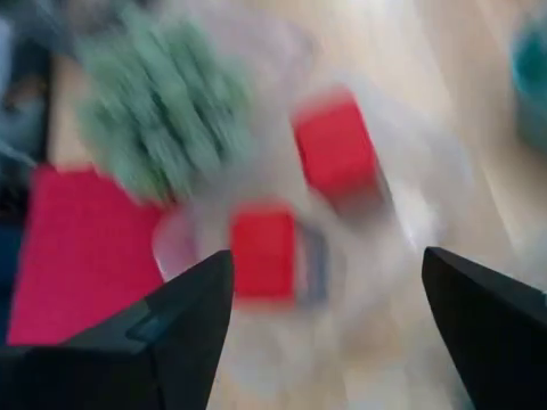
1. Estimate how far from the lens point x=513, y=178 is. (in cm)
It's about 26.7 cm away.
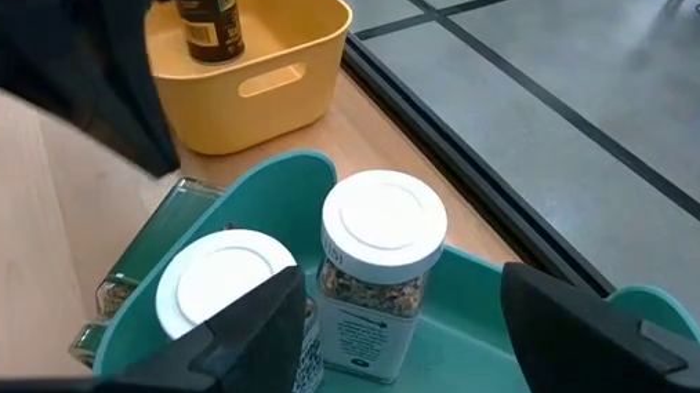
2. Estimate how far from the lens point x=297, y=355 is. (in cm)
It's about 9.9 cm away.
